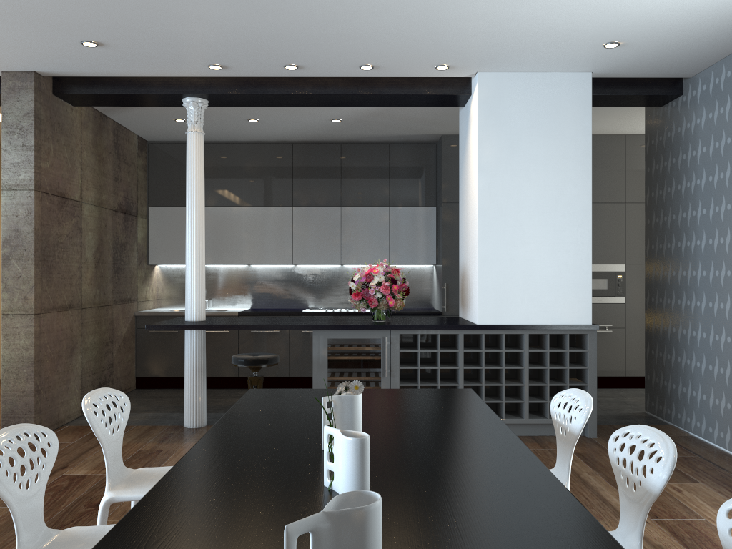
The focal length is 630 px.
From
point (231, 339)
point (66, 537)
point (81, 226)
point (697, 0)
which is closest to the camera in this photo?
point (66, 537)

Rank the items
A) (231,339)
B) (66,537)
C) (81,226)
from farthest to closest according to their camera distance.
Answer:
(231,339), (81,226), (66,537)

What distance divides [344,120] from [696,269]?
3.71 meters

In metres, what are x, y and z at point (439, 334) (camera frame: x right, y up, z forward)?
(0.60, -0.49, 5.22)

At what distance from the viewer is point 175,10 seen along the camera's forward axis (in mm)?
3961

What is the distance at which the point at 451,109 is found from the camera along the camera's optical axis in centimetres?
632

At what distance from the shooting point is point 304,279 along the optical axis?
8212 mm

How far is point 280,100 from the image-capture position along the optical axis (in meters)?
5.63

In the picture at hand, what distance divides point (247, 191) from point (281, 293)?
137 centimetres

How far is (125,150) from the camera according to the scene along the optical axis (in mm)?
7109

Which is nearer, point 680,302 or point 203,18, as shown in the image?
point 203,18

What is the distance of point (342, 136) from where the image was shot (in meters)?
7.60

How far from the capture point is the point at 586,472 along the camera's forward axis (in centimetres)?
432

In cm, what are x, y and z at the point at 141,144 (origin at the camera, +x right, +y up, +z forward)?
(-270, 157, 764)

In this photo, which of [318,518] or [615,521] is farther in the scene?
[615,521]

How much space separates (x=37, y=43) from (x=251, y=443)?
3711 mm

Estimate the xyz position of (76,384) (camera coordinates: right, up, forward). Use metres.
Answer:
(-2.69, -1.02, 5.89)

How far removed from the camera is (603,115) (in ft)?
21.6

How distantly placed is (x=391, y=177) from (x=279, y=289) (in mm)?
2039

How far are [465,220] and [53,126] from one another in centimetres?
369

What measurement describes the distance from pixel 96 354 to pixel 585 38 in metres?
5.25

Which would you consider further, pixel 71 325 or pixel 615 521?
pixel 71 325

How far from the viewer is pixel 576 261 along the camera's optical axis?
5.18 m
